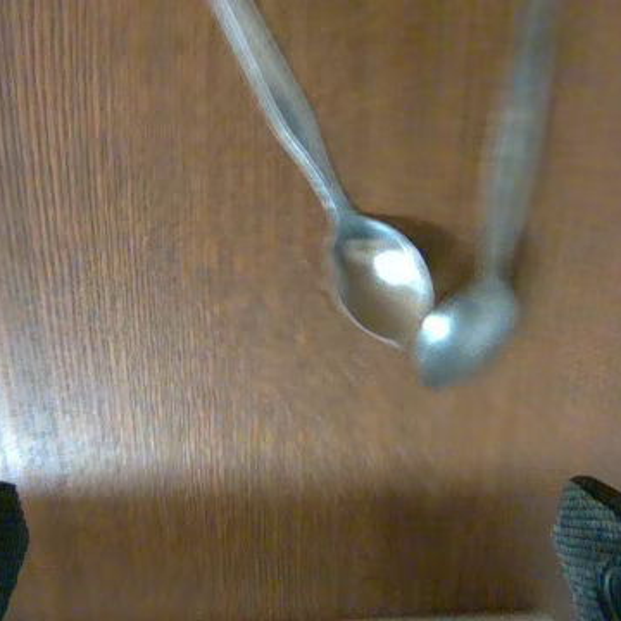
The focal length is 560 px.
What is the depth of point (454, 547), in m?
0.21
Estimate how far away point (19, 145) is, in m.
0.17
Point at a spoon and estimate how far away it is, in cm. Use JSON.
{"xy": [468, 326], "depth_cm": 18.6}
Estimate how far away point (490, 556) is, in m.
0.21
